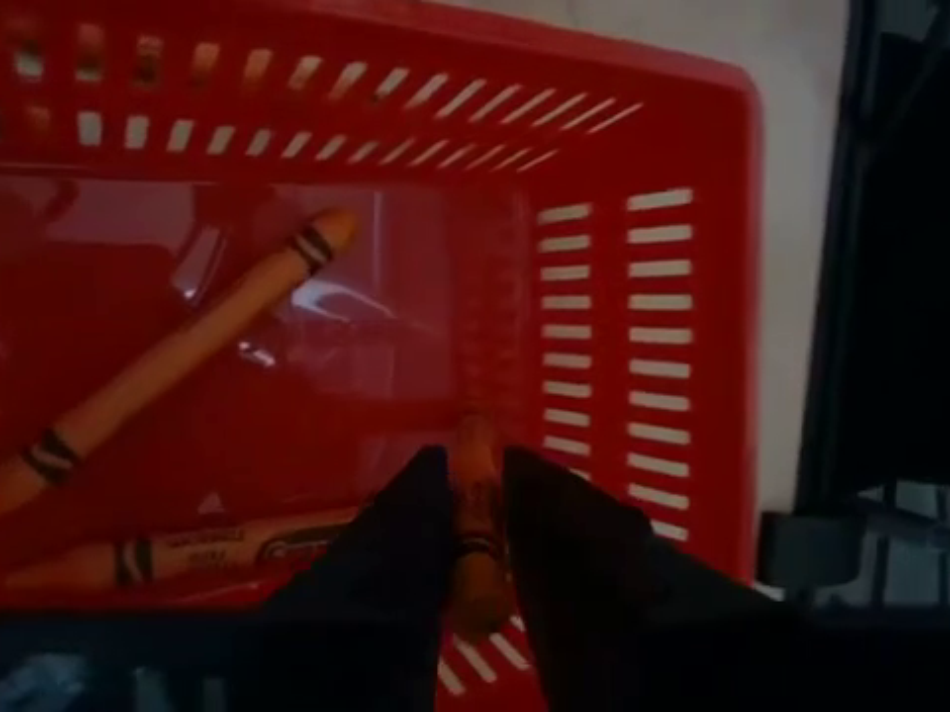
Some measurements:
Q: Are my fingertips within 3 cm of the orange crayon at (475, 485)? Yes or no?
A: Yes
